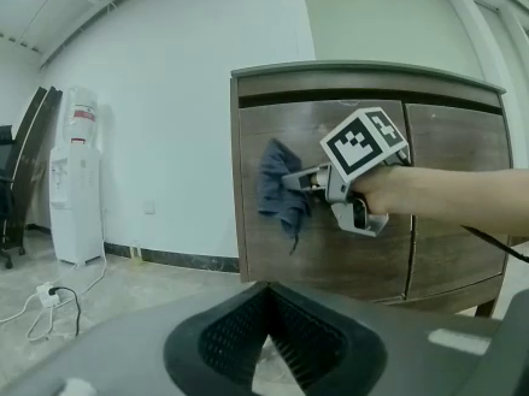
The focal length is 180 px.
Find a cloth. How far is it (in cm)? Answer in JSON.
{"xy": [276, 201], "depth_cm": 32.1}
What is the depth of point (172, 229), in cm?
101.1
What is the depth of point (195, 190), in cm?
97.2
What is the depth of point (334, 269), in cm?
35.3
